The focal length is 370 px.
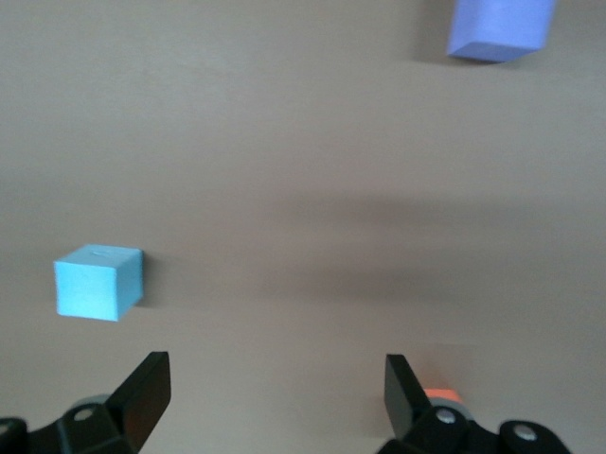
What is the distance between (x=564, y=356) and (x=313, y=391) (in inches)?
12.56

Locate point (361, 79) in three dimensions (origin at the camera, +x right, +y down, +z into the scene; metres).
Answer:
(0.057, -0.152, 0.374)

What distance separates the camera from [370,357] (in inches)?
17.97

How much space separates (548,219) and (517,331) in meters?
0.142

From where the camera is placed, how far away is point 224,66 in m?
0.371

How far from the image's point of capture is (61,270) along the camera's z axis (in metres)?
0.365

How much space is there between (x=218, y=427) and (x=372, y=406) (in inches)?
8.14

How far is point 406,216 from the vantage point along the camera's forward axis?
0.410 metres

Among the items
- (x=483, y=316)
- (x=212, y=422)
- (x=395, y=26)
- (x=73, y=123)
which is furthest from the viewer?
(x=212, y=422)

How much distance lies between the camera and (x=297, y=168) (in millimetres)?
397

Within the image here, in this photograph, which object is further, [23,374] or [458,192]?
[23,374]

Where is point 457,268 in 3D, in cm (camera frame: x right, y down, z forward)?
(17.8, 4.6, 42.6)

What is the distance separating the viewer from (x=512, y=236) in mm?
416

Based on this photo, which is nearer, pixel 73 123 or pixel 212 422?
pixel 73 123

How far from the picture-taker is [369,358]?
0.457 metres

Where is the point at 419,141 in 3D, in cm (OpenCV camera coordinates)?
(12.2, -9.3, 38.9)

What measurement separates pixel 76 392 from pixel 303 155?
42.3cm

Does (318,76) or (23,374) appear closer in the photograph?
(318,76)

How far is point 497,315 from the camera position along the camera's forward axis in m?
0.442

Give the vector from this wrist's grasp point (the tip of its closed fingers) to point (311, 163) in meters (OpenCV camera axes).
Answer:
(0.017, -0.130, 0.232)

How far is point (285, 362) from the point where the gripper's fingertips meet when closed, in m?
0.315

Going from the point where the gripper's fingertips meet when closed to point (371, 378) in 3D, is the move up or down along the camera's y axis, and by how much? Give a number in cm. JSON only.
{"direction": "down", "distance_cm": 13.2}

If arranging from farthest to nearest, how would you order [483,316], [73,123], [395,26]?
[483,316] > [73,123] > [395,26]

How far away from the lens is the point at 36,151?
15.46 inches

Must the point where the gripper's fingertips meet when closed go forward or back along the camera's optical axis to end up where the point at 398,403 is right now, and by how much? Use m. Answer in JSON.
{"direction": "back", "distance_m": 0.036}

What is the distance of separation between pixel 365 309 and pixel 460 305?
0.115m

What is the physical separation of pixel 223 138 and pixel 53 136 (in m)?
0.183
